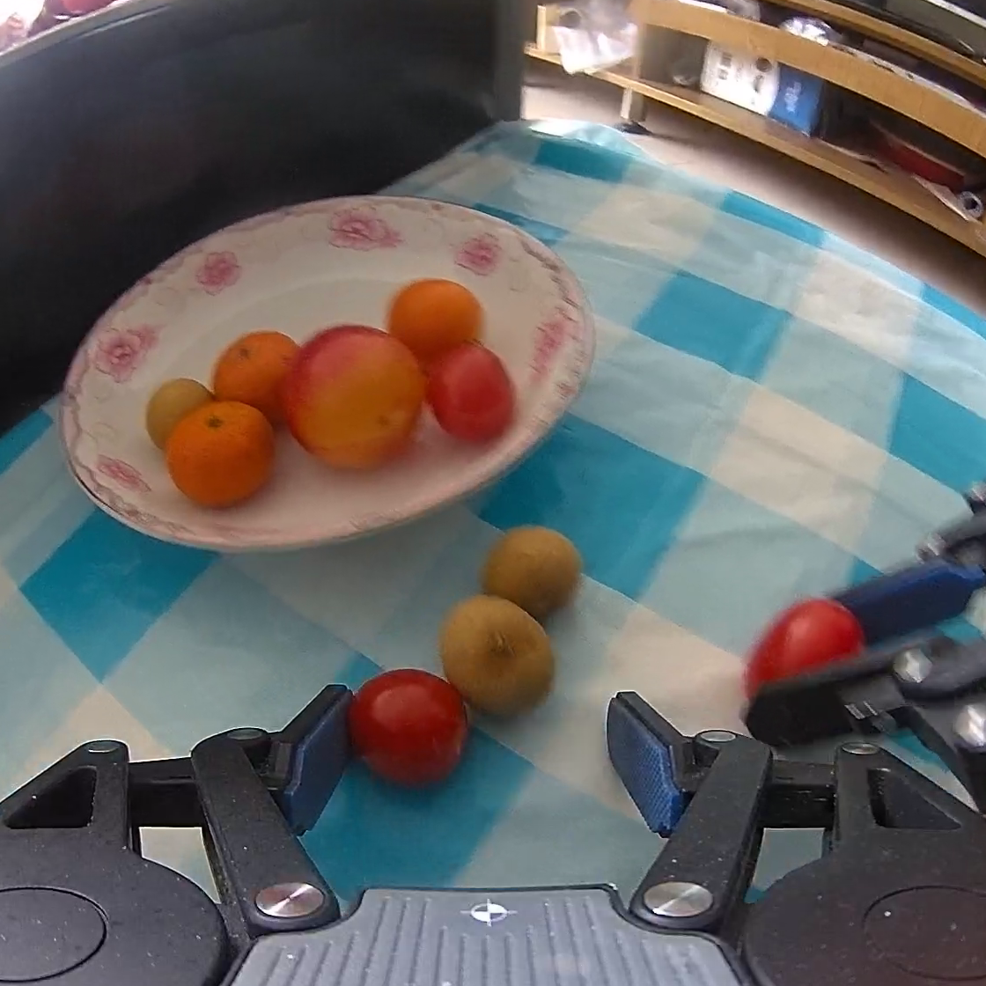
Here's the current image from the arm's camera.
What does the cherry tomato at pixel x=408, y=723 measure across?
Roughly 2.6cm
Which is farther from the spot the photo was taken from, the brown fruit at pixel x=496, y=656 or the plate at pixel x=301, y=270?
The plate
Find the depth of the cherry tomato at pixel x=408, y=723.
Roughly 13.5cm
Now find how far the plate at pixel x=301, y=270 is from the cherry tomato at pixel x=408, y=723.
Roughly 20.4cm
